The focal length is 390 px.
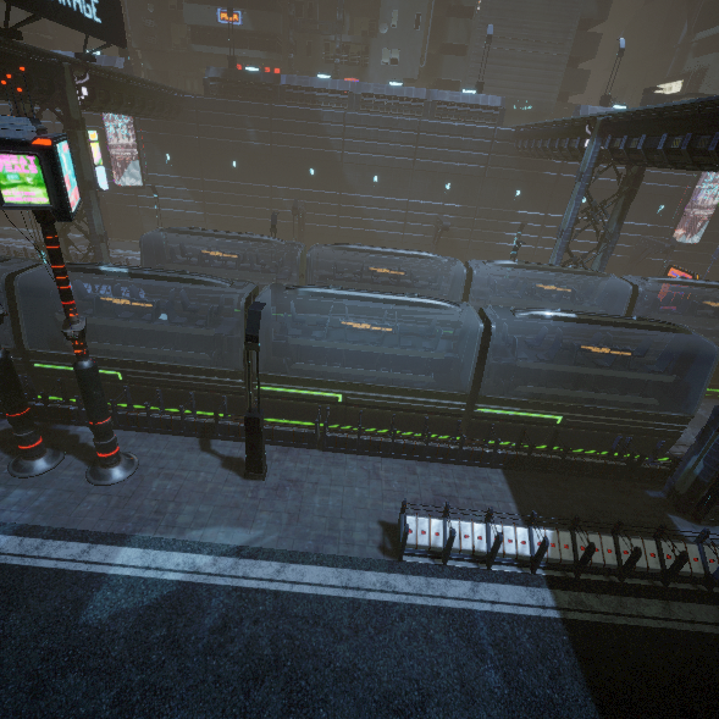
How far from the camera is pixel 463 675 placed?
8505mm

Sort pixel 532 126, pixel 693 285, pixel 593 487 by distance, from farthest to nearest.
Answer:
pixel 532 126 → pixel 693 285 → pixel 593 487

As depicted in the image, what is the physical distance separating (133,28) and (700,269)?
58.1 meters

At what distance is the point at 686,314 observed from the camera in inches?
850

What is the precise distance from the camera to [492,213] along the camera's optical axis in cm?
3406

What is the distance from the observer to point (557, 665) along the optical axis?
29.1 ft

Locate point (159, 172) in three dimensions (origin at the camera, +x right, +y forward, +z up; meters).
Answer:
(-17.52, 33.53, 16.33)

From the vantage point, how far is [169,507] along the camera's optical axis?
11.3m

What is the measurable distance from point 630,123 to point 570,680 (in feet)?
67.0

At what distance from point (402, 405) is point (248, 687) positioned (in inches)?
364

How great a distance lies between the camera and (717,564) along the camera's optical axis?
11.1 metres

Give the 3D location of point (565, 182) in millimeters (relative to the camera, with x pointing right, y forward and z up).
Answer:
(17196, 32764, 14831)

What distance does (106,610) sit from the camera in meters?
8.82

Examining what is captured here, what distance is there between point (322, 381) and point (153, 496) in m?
6.44

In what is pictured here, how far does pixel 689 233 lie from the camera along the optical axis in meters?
34.5

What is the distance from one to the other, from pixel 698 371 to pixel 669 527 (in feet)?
19.0

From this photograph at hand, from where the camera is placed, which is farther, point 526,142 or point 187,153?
point 187,153

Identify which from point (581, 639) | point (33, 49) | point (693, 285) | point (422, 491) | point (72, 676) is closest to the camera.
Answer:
point (72, 676)

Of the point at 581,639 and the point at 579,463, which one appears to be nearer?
the point at 581,639

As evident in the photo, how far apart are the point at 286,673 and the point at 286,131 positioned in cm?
3457

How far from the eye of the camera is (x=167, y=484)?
12.1m

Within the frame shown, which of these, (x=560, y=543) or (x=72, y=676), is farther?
(x=560, y=543)

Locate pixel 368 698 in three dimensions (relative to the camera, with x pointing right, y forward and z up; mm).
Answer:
(159, 7971, -6822)
